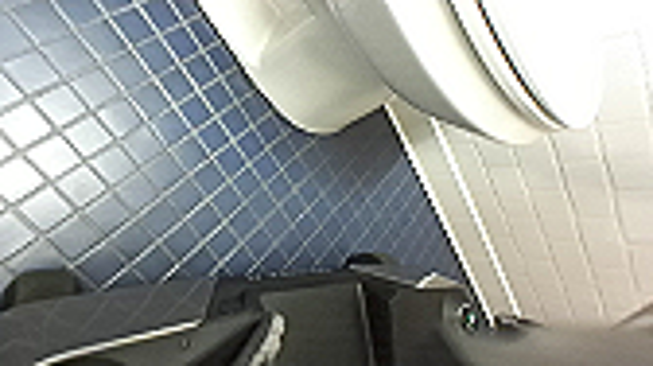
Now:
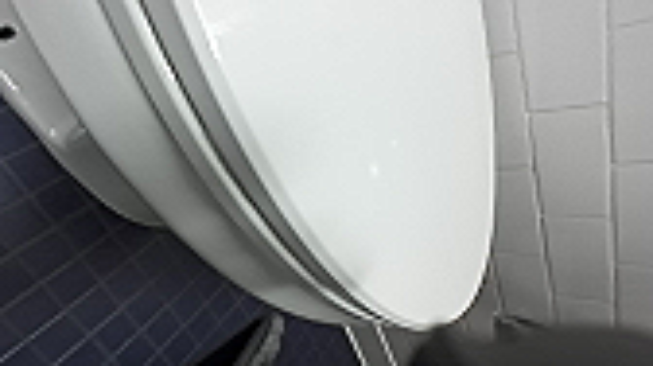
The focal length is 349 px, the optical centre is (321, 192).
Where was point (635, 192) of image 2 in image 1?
out of view
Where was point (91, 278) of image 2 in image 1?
[275, 167]
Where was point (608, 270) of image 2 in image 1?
out of view
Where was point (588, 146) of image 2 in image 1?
out of view
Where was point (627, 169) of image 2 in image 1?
out of view
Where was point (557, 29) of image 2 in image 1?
out of view
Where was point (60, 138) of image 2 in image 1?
[253, 62]
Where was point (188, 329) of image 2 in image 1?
[336, 215]
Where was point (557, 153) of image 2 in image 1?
out of view
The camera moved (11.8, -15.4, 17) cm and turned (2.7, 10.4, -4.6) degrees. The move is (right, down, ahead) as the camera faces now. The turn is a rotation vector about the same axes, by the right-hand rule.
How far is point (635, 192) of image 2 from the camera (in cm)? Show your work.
Match in image 1: out of view, so can't triangulate
Estimated depth: about 43.5 cm
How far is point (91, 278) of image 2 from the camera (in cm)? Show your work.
Match in image 1: (275, 167)
Lens distortion: small
Corrected for the turn = (275, 167) rotated by (-2.7, -10.4, 4.6) degrees = (210, 176)
Disparity in x = 210 - 91 = 119 px
Pixels from centre = 210 - 321 = -111 px
Depth = (focal length * move right - pixels from centre * move ahead) / disparity = (349 * 11.8 - (-111) * 17) / 119 = (4118.2 - (-1887)) / 119 = 6005.2 / 119 = 50.5 cm
